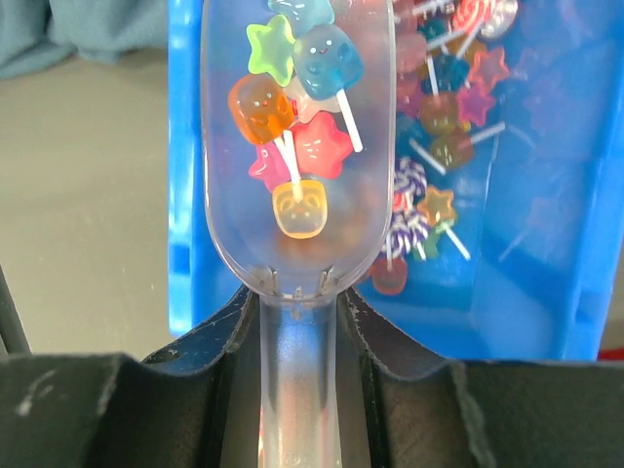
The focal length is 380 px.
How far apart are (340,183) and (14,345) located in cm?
29.9

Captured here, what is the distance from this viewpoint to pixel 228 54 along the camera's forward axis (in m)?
0.13

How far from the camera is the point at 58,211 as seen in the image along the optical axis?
25.9 cm

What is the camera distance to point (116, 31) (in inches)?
7.69

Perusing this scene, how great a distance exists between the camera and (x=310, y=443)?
126mm

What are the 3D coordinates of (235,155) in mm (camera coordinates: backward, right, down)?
(-132, -26, -28)

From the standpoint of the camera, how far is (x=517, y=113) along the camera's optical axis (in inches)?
8.18

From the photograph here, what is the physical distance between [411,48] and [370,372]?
18.7 cm

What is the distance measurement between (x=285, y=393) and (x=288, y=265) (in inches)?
1.64

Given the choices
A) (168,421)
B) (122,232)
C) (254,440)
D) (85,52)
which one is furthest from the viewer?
(122,232)

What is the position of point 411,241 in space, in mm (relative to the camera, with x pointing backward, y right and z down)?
(-234, 61, 2)

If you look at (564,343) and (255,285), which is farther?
(564,343)

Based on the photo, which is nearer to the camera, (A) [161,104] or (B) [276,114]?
(B) [276,114]

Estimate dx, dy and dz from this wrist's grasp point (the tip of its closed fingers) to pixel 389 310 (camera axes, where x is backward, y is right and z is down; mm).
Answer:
(-98, 54, 27)

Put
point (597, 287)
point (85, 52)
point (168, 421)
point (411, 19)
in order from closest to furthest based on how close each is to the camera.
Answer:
point (168, 421) → point (597, 287) → point (411, 19) → point (85, 52)

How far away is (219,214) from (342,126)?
0.05 m

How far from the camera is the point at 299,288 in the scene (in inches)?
4.82

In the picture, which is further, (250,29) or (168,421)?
(250,29)

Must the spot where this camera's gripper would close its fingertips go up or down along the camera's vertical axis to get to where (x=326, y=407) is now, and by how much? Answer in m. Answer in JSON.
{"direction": "down", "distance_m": 0.036}

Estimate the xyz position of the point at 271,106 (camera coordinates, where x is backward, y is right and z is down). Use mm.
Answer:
(-124, -13, -43)

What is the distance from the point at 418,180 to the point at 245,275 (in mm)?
137

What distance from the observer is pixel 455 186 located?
230mm

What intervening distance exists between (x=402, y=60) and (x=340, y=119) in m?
0.10

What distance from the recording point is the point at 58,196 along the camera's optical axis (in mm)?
258

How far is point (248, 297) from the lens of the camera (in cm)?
12.0

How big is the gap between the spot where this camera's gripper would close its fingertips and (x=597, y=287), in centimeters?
12.1

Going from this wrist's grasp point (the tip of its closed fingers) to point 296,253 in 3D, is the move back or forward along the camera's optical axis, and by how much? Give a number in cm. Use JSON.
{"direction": "back", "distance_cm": 2.3}
